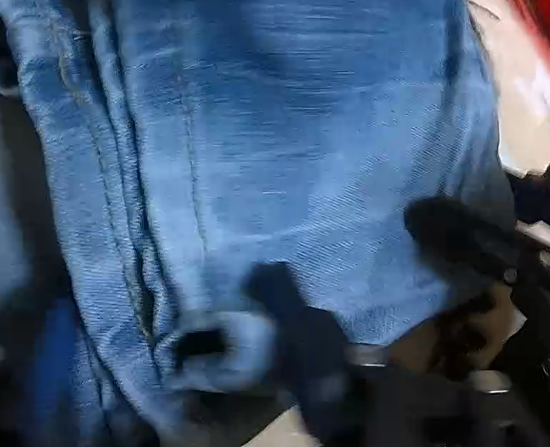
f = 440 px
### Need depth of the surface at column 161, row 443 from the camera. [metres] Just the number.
0.101

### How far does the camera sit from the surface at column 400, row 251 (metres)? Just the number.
0.138

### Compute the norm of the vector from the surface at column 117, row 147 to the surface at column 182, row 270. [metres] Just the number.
0.032

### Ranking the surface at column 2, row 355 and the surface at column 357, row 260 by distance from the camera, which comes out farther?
surface at column 357, row 260

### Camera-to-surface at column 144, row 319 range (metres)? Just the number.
0.099

